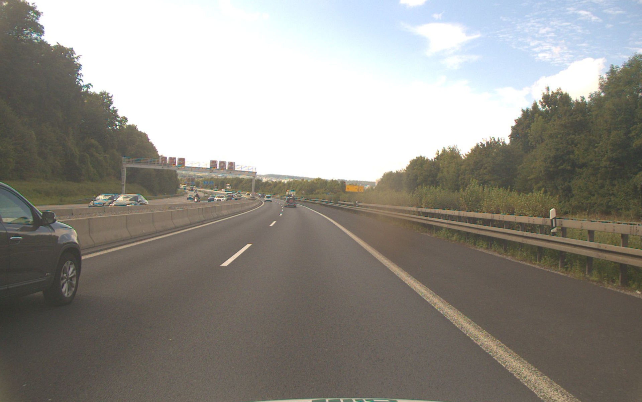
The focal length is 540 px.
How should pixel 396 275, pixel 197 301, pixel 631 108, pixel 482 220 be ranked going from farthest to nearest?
pixel 631 108 → pixel 482 220 → pixel 396 275 → pixel 197 301

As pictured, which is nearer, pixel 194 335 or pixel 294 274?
pixel 194 335

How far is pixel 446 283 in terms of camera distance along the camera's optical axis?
10090 mm

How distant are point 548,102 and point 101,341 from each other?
82.5 metres

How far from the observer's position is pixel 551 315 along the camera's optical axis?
7.36 metres

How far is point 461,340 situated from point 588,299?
3.63 meters

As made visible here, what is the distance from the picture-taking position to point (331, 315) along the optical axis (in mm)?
7093

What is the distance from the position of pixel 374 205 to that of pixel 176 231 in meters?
27.6

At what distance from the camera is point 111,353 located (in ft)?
17.4

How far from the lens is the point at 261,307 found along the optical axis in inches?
302

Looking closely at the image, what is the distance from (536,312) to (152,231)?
1828 centimetres

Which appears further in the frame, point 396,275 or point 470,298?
point 396,275

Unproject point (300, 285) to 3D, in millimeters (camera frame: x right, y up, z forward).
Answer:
(-466, -1495, 9659)

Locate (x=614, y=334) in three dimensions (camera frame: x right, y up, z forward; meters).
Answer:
(3.38, -1.53, 6.35)

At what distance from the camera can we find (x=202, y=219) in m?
34.2

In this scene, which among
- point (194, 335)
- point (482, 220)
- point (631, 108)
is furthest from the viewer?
point (631, 108)

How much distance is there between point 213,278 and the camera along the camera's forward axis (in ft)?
33.9

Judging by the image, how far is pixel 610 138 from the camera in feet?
147

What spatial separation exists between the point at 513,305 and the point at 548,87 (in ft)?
257

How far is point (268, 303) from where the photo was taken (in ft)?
25.8

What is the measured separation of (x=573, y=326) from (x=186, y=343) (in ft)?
15.4

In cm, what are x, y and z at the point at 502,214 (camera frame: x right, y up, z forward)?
(573, -51, 1762)

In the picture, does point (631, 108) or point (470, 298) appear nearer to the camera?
point (470, 298)
